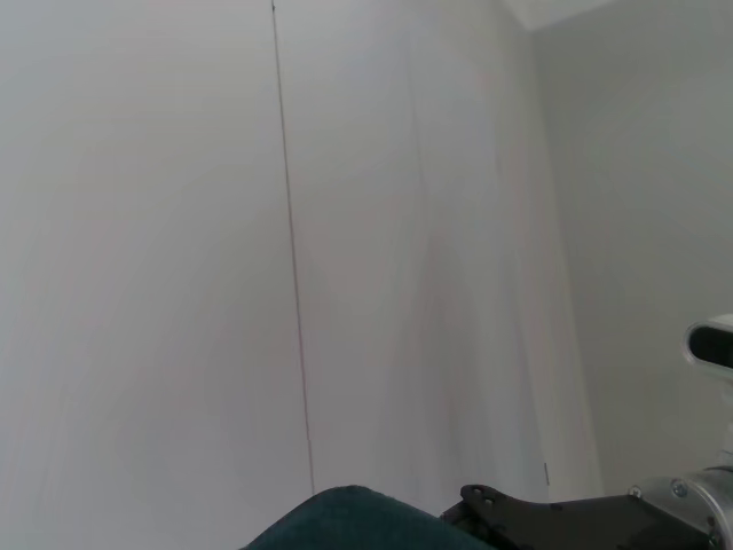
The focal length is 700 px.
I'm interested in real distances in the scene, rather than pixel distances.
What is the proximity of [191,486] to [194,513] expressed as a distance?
23 mm

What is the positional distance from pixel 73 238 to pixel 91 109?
0.383 ft

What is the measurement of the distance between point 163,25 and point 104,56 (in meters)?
0.093

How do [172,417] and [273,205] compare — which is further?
[273,205]

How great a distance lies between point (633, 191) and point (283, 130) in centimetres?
115.6

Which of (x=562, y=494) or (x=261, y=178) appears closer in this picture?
(x=261, y=178)

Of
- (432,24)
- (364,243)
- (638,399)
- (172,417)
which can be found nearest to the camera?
(172,417)

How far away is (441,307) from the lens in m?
1.091

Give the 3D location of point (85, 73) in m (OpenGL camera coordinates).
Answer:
(-0.229, 0.171, -0.589)

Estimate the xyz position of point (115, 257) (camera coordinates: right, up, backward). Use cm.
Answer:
(-20.1, 1.7, -57.8)

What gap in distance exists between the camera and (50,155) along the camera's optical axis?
0.545 meters

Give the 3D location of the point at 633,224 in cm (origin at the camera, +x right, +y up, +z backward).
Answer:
(65.9, 13.0, -168.6)

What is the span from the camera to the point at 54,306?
1.714ft

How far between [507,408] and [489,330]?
5.64 inches

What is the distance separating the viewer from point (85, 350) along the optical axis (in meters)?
0.538

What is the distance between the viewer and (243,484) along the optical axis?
2.147 feet

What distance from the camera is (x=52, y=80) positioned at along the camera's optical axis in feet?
1.835

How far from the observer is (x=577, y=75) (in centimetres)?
181.9

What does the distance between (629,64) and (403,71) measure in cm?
87.0

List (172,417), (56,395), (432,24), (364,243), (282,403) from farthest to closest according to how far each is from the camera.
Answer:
(432,24) > (364,243) > (282,403) > (172,417) > (56,395)

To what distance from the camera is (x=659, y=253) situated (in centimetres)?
164.3

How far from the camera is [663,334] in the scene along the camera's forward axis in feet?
5.304

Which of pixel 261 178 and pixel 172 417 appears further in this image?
pixel 261 178
